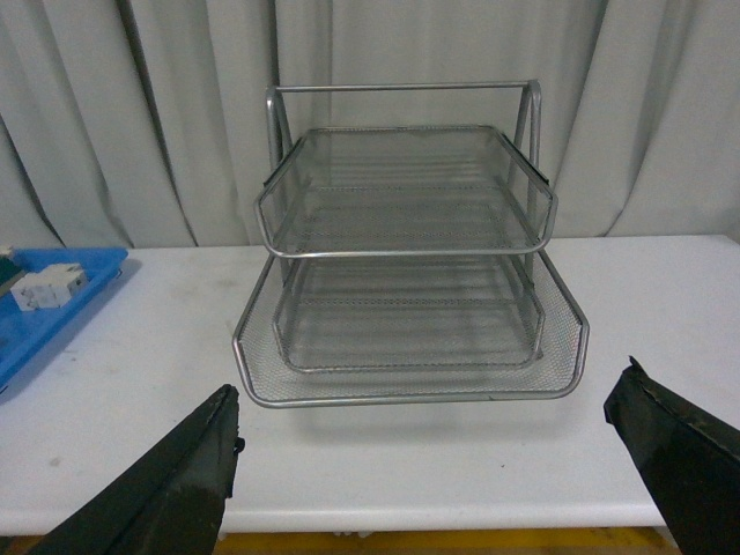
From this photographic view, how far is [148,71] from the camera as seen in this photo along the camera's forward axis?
0.58 metres

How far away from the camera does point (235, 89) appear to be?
0.59 m

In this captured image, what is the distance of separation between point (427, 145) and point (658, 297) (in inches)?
14.65

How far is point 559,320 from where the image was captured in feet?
1.23

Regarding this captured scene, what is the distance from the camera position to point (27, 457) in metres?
0.41

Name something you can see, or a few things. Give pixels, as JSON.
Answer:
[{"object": "rack", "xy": [405, 266]}]

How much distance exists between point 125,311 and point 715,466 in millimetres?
643

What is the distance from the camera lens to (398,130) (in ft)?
2.13

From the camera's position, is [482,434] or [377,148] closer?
[482,434]

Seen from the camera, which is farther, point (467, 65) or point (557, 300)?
point (467, 65)

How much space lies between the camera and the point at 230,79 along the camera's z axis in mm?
584

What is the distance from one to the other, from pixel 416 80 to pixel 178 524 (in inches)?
25.01

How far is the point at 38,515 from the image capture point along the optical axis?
365 mm

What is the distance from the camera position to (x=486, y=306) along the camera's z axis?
22.79 inches

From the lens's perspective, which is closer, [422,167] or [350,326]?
[350,326]

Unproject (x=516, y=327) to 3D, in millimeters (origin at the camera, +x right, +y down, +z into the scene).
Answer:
(172, 53, 542)

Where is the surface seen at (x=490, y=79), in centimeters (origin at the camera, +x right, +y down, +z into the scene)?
(16.2, -27.5, 61.6)

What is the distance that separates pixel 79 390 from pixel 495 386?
16.65 inches
